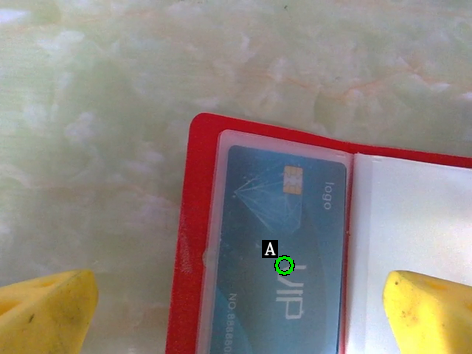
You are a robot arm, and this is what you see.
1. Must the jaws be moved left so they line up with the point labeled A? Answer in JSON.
{"estimate": false}
